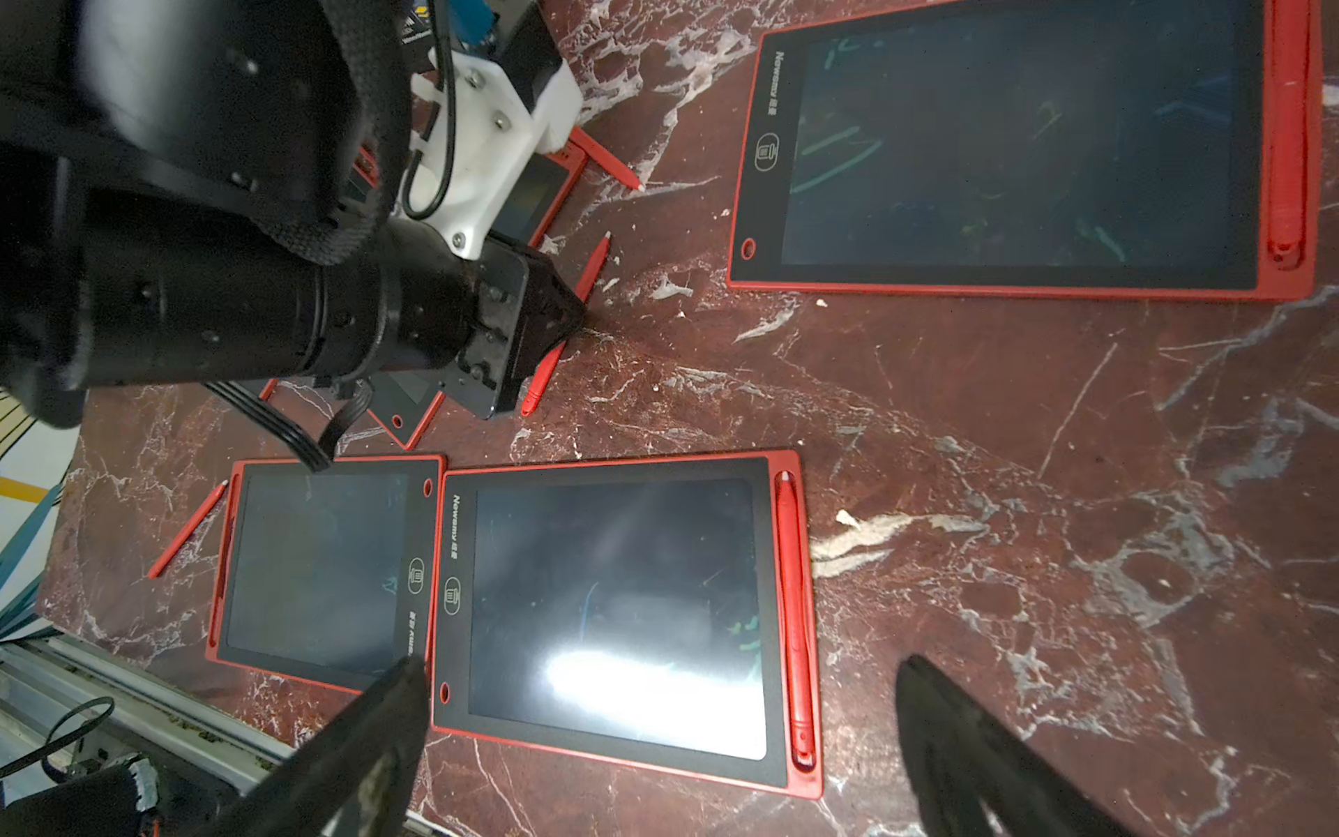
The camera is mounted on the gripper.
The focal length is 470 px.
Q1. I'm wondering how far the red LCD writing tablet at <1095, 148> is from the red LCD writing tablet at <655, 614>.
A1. approx 28.4 cm

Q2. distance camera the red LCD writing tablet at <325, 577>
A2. The depth is 33.1 cm.

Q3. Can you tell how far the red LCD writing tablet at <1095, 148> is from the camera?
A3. Estimated at 20.5 cm.

